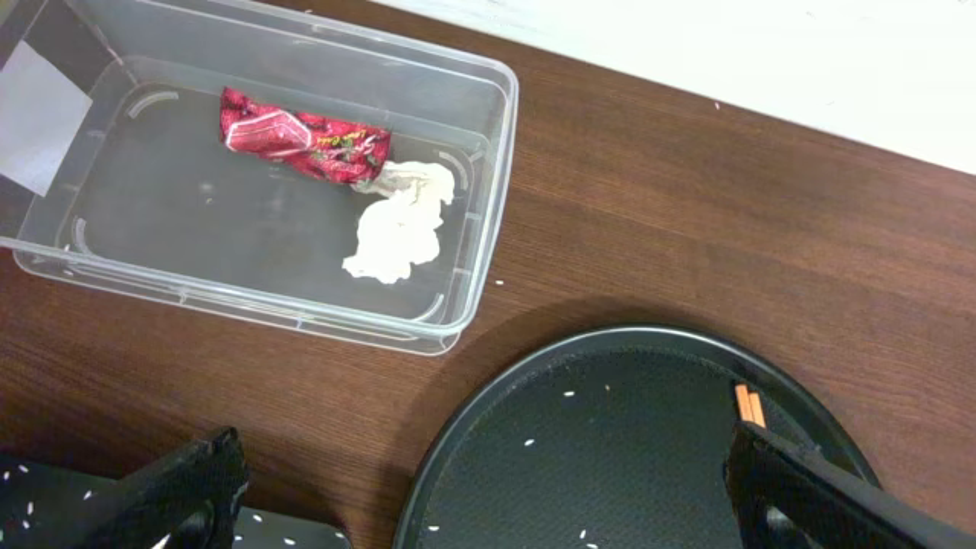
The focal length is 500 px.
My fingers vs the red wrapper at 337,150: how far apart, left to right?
117 mm to the left
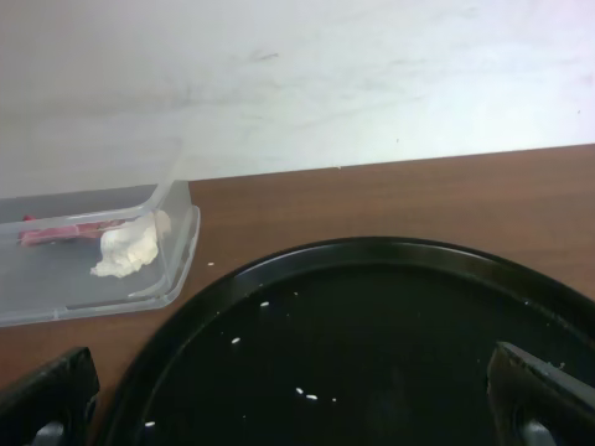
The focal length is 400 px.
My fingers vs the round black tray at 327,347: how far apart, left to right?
25 mm to the right
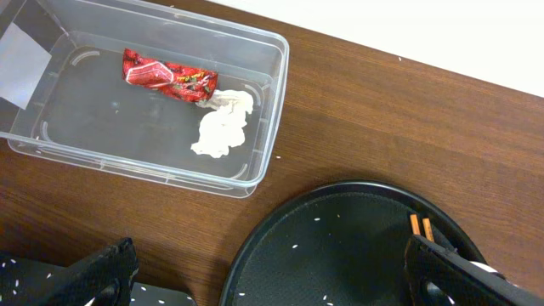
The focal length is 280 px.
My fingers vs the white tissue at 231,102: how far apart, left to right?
56 mm to the left
